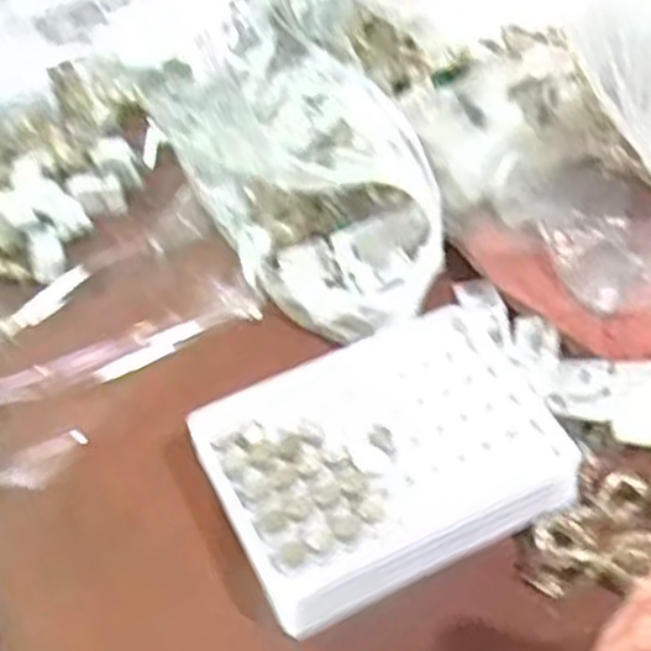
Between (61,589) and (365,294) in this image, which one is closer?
(61,589)

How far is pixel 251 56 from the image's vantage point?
0.548 metres

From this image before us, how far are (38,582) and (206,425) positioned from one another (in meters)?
0.093

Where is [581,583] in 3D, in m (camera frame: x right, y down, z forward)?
(0.099, 0.100, 0.378)

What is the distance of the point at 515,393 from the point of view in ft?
1.345

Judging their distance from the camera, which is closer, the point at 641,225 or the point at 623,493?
the point at 623,493

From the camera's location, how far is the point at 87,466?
1.435 feet

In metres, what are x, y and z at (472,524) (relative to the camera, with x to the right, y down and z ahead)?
(0.057, 0.077, 0.376)

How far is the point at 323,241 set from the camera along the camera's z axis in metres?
0.485

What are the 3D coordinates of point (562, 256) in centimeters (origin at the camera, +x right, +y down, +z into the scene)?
(11.1, -3.2, 46.0)

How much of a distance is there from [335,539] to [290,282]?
156mm

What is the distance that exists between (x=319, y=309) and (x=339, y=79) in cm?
11.8

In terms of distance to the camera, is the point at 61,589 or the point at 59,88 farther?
the point at 59,88

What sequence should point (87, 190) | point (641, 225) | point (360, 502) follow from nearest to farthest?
1. point (360, 502)
2. point (641, 225)
3. point (87, 190)

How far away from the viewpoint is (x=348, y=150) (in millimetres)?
470

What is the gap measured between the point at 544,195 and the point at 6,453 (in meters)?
0.272

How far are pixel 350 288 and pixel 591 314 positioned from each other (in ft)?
0.371

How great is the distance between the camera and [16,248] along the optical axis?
1.699 ft

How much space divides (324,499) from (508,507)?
0.072 meters

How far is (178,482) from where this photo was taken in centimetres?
43.0

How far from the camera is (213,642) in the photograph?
37.5 centimetres

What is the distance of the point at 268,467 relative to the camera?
0.388 m

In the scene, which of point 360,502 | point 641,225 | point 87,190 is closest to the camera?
point 360,502
